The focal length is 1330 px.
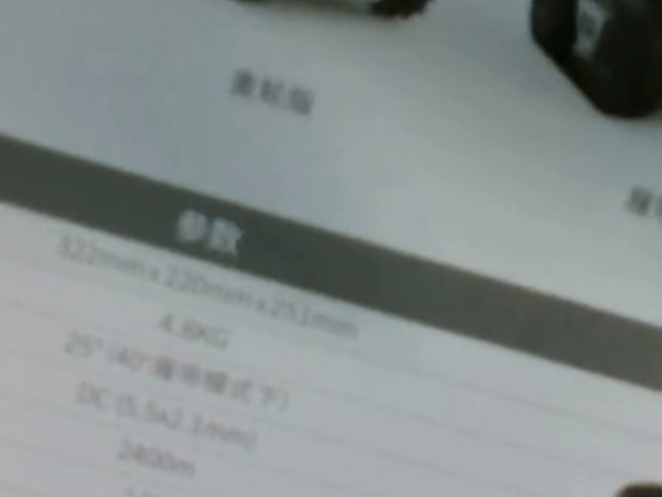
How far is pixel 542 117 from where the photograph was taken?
150 mm

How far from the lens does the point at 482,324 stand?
0.512 ft

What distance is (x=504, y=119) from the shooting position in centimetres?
15.1

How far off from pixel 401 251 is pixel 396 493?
0.099ft

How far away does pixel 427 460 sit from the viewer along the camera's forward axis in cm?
16.0

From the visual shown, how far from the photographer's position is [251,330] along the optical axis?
0.523 feet

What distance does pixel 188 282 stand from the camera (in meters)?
0.16

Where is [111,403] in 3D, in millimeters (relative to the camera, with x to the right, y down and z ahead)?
(-26, 19, 163)

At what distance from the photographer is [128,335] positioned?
16.1 centimetres

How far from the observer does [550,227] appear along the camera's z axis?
0.15 m

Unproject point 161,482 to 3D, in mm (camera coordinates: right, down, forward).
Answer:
(-21, 29, 165)

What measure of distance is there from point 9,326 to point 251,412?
0.03 metres

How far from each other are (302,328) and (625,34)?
51 mm

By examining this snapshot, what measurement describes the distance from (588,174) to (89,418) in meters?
0.07

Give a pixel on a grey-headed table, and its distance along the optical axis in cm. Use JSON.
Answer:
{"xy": [238, 232], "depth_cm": 15.7}
